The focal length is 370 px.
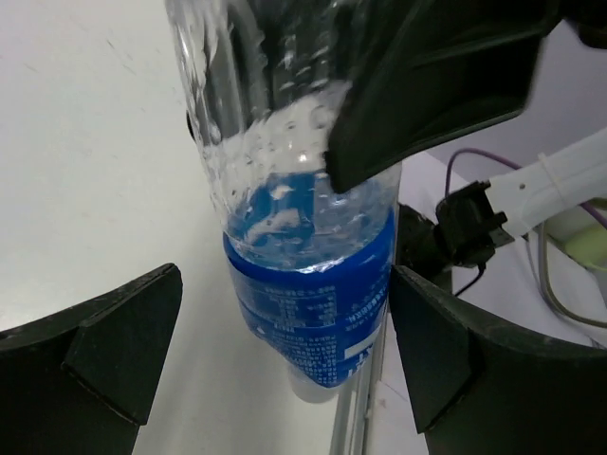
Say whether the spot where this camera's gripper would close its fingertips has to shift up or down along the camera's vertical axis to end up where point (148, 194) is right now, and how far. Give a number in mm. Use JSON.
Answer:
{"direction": "up", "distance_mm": 54}

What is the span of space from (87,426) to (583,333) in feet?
2.76

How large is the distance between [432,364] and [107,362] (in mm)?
84

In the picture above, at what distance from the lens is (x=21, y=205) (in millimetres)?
312

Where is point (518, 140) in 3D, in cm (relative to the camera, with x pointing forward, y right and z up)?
(68.0, 40.9, 16.7)

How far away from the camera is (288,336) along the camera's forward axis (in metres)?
0.11

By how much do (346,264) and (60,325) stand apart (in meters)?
0.07

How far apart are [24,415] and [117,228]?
305 millimetres

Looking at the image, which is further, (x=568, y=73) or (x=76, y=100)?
(x=568, y=73)

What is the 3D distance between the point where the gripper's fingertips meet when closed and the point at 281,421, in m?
0.24

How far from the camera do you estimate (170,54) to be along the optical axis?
501mm

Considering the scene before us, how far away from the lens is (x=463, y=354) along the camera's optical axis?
8.0cm

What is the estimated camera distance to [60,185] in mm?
338

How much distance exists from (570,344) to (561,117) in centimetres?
72.1

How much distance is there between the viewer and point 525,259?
71.6cm

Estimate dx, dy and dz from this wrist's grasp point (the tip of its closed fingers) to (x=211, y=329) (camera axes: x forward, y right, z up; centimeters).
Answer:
(19.5, -7.3, -7.4)

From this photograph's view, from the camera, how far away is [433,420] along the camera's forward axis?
9.8cm

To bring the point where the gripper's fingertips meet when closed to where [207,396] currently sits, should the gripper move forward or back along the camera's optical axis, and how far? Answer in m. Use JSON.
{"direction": "forward", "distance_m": 0.164}

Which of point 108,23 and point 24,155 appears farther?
point 108,23

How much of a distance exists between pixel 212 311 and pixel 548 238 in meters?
0.75

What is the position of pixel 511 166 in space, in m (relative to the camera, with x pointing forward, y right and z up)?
(0.716, 0.418, 0.126)

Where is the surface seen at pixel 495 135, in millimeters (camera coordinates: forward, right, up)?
(687, 370, 179)

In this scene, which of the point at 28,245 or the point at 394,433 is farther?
the point at 394,433

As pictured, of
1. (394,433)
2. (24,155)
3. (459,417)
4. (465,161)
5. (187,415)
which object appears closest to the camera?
(459,417)

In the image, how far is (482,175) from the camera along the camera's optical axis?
0.75 m

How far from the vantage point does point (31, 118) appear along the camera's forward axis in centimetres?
35.5

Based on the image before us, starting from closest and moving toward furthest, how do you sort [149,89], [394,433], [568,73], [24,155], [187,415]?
[187,415], [24,155], [394,433], [149,89], [568,73]
